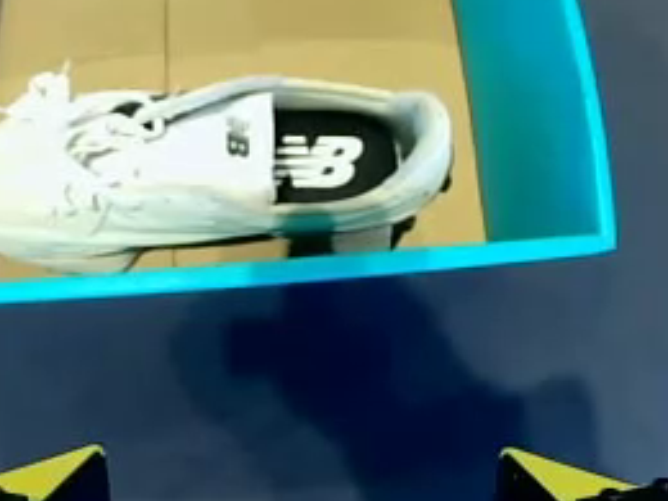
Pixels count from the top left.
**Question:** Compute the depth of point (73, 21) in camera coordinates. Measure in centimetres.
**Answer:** Seen from the camera, point (73, 21) lies at a depth of 33.0 cm.

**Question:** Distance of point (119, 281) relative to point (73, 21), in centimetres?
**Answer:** The vector from point (73, 21) to point (119, 281) has a length of 24.3 cm.

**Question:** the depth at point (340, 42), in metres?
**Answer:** The distance from the camera to point (340, 42) is 0.358 m.

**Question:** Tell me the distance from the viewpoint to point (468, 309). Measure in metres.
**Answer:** From the lens, point (468, 309) is about 0.365 m away.

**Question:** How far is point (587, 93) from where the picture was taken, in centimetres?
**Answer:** Point (587, 93) appears at a camera distance of 23.5 cm.

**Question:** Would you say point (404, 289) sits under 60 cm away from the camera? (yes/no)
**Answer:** yes

